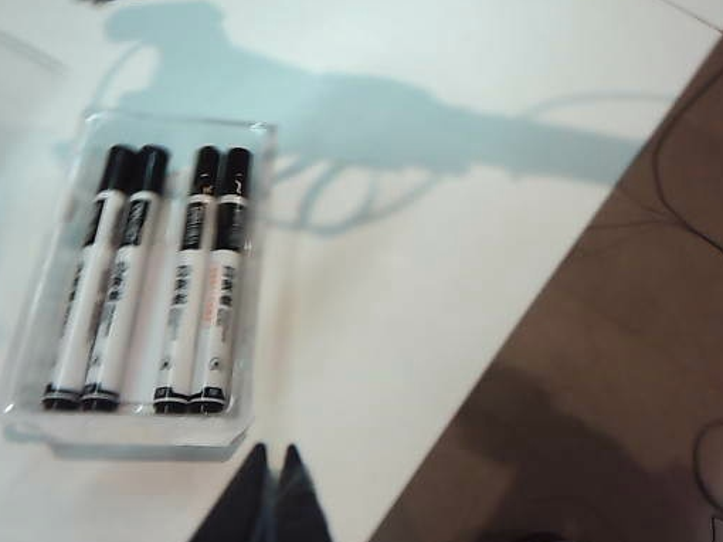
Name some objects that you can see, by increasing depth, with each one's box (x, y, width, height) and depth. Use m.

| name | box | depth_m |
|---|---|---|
| black and white marker | [153, 146, 67, 267] | 0.289 |
| black and white marker | [189, 148, 62, 265] | 0.294 |
| black and white marker | [81, 146, 88, 265] | 0.295 |
| black and white marker | [43, 146, 93, 264] | 0.309 |

